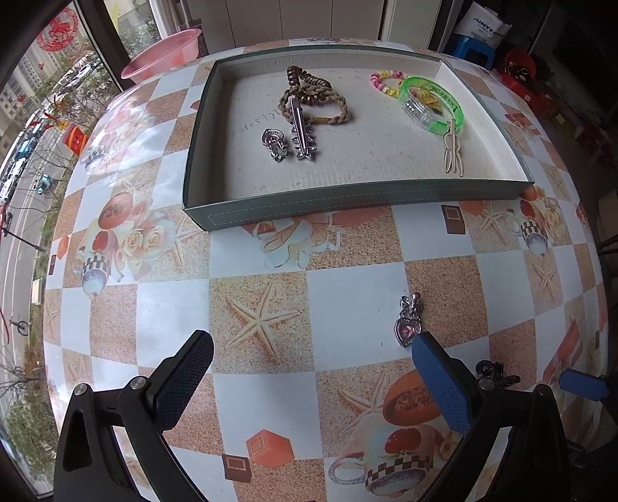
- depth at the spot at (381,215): 165 millimetres
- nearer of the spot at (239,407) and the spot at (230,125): the spot at (239,407)
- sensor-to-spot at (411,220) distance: 164 millimetres
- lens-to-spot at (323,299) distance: 149 millimetres
